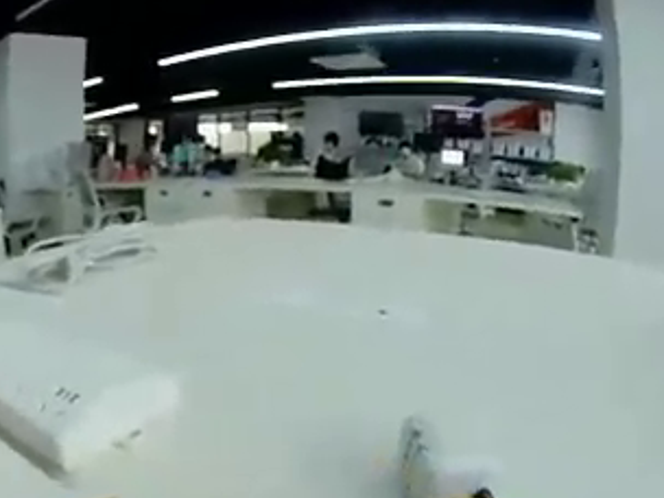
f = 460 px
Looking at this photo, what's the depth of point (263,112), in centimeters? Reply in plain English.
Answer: 551 cm, roughly.
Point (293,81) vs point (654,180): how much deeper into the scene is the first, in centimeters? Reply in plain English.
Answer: The gap is 308 cm.
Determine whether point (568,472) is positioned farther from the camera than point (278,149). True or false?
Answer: False
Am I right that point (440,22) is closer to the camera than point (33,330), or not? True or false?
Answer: False
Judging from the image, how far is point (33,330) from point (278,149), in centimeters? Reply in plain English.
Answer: ~505 cm
